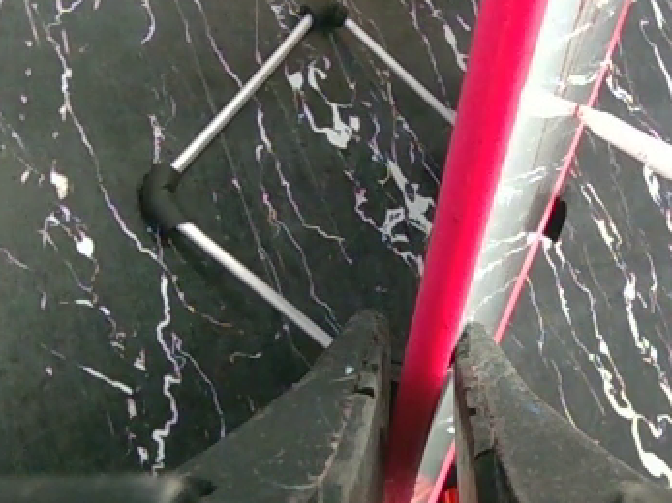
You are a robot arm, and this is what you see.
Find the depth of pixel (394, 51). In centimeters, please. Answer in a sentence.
In this image, the depth of pixel (394, 51) is roughly 42.2 centimeters.
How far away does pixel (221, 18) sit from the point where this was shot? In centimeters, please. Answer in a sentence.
From the lens, pixel (221, 18) is about 35.4 centimeters away.
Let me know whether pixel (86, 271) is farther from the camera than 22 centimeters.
Yes.
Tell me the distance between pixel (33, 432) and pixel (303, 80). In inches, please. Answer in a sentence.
The estimated distance from pixel (303, 80) to pixel (33, 432) is 7.5 inches.
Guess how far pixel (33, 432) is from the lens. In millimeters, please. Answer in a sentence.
Pixel (33, 432) has a depth from the camera of 253 millimeters.
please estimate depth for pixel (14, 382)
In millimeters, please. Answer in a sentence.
Pixel (14, 382) has a depth from the camera of 254 millimeters.
